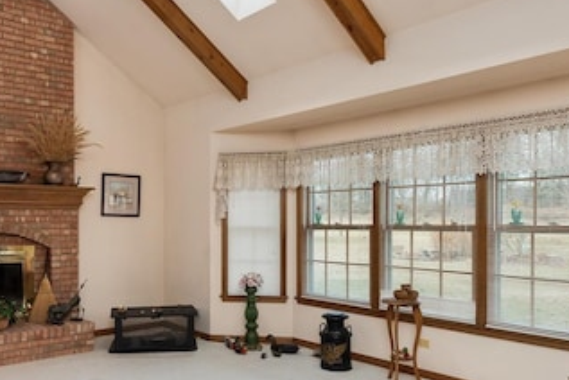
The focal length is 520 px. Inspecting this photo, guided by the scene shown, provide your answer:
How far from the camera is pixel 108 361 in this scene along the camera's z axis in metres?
4.89

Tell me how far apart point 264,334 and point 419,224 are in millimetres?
2155

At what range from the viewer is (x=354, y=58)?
4.73m

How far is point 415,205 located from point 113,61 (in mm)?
3923

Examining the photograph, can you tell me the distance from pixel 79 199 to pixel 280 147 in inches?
93.4

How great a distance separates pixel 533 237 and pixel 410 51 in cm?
175

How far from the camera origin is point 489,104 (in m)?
4.55

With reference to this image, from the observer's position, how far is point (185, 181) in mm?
6352

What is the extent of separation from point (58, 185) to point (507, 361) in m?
4.60

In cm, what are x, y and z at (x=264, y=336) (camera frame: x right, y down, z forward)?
(-24, 170, 587)

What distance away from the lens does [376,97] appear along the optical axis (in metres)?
4.66

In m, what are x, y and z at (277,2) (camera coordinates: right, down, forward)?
(-0.09, -1.58, 4.68)

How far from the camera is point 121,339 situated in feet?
17.2

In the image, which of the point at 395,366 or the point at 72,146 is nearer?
the point at 395,366

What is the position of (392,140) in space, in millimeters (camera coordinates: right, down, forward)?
(964, -432, 5076)

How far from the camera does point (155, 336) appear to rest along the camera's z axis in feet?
17.6

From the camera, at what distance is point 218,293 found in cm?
591

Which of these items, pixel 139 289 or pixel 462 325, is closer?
pixel 462 325

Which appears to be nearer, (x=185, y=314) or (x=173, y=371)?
(x=173, y=371)

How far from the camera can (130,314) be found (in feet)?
17.4

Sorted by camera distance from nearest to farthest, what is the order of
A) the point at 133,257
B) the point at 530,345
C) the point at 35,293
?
the point at 530,345 → the point at 35,293 → the point at 133,257

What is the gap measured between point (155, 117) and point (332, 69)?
2.75m

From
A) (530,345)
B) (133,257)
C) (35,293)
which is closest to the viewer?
(530,345)
